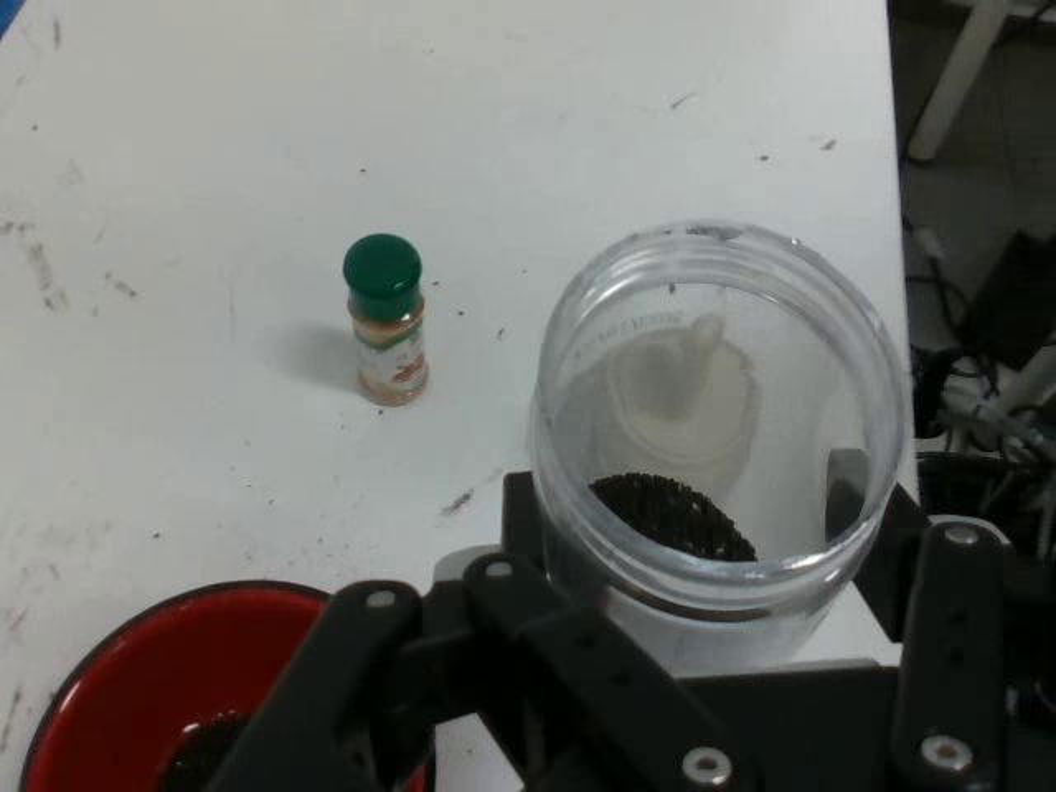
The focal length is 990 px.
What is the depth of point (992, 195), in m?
1.383
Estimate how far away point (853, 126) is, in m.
0.674
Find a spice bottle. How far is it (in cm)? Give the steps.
Location: (383, 264)
Opposite edges: (354, 321), (422, 318)
Size in the image = √((422 - 354)² + (321 - 318)²) = 68 px
Actual size ≈ 3.2 cm
Distance from the camera = focal length · actual size / size in the image = 990 · 3.2 / 68 = 46.6 cm
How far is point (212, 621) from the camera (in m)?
0.420
